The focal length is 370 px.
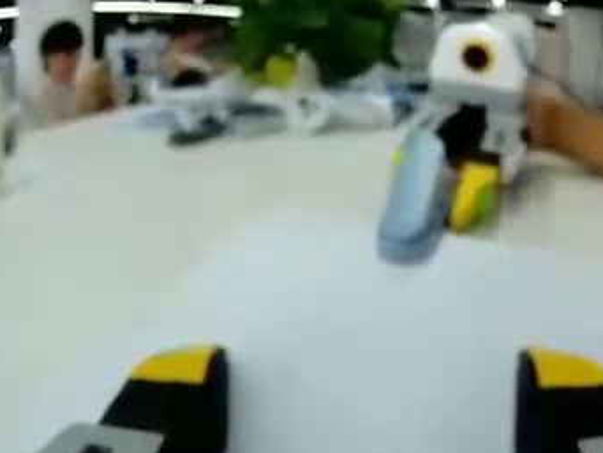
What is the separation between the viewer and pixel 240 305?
6.56 inches

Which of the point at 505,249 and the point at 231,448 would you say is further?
the point at 505,249

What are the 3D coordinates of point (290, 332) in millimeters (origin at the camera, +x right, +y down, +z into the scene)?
(-6, 43, 148)

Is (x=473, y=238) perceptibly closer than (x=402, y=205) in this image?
No

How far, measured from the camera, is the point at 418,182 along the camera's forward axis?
172 mm

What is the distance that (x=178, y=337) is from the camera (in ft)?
0.470

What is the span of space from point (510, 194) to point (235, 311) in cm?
23.0

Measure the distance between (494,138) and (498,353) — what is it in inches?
6.90

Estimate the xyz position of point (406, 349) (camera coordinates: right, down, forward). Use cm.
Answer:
(3.7, 4.7, 13.2)

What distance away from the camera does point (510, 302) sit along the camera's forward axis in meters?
0.146

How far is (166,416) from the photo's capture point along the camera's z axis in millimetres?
79

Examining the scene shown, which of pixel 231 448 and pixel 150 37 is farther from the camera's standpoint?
pixel 150 37

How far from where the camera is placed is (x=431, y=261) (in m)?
0.188

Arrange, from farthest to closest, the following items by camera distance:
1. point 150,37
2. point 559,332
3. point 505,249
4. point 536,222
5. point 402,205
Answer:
point 150,37
point 536,222
point 505,249
point 402,205
point 559,332

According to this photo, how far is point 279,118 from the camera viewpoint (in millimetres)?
600

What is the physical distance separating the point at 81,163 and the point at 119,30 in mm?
5851

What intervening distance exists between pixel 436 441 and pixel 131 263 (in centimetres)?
18.0

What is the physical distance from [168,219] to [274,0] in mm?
395

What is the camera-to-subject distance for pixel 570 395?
0.230 feet

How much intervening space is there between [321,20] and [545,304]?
46.8cm

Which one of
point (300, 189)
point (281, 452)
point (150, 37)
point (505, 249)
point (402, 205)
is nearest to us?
point (281, 452)

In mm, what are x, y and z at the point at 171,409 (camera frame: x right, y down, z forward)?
(-34, 46, 82)

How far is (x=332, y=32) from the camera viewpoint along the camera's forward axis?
48.5 centimetres
